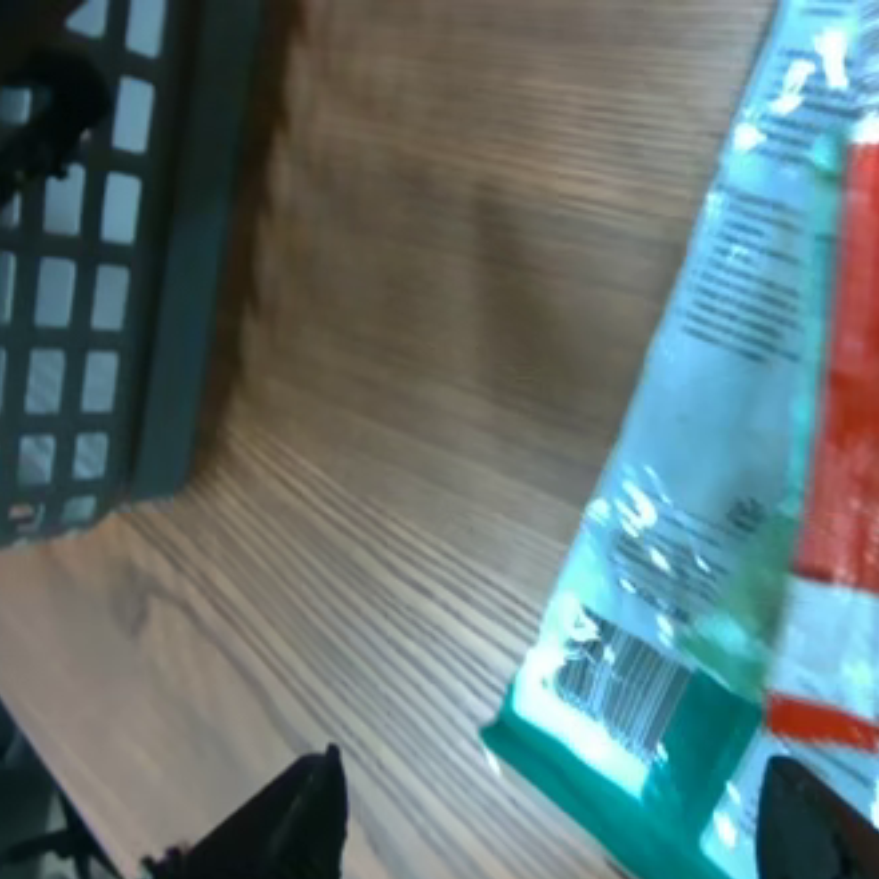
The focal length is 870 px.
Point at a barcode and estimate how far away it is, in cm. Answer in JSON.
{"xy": [621, 682], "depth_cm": 23.8}
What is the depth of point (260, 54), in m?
0.368
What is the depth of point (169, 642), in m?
0.445
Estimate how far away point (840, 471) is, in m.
0.164
